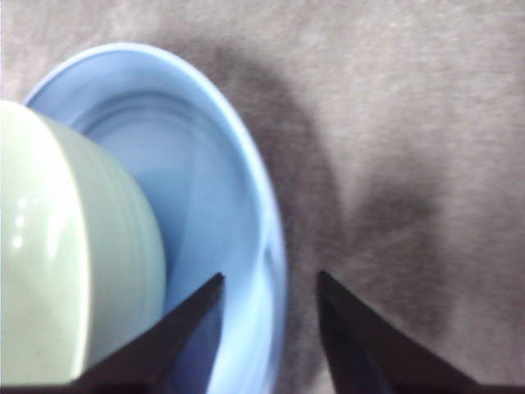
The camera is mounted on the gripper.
Input: I want to know the distance between the gripper fingertips and the blue plate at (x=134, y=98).
Output: Approximately 0.114 metres.
Input: relative position of the bowl at (x=84, y=268) wrt fingertips in gripper coords
Output: You'd move 0.051 metres left, 0.017 metres up and 0.017 metres back.
